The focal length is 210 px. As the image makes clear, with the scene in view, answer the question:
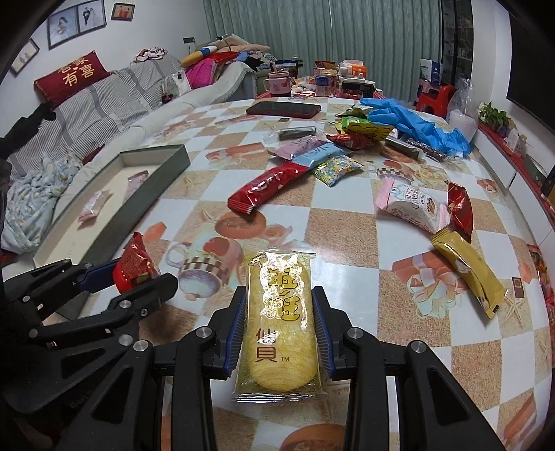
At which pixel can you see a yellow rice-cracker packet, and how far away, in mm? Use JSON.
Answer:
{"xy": [279, 323], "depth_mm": 100}

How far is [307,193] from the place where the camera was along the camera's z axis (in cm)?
22.4

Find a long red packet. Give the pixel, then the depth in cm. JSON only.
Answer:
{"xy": [267, 187], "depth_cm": 21.2}

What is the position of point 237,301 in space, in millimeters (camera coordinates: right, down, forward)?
(-21, 32, 101)

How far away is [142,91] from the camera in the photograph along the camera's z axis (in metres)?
1.238

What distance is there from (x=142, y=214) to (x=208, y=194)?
0.093 m

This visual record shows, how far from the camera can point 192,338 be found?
0.234 ft

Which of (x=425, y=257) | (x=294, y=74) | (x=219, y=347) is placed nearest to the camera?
(x=219, y=347)

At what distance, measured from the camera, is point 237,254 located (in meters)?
0.181

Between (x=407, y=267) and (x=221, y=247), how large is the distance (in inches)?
6.40

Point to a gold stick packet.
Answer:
(466,274)

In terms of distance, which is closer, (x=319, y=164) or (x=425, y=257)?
(x=425, y=257)

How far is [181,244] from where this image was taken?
195mm

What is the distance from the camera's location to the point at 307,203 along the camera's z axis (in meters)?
0.214

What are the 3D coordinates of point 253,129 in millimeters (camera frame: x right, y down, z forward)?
(-49, -197, 356)

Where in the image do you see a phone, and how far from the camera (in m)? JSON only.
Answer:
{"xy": [282, 109], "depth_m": 0.401}

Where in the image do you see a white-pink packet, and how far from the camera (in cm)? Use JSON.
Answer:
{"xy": [412, 206], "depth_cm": 17.2}

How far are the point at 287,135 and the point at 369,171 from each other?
0.467 ft

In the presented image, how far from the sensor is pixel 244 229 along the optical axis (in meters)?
0.200

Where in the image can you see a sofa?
[90, 111]

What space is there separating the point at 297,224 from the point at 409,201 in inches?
4.35

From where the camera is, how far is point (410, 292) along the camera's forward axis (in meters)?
0.141

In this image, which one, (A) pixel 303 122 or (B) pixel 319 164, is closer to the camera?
(B) pixel 319 164
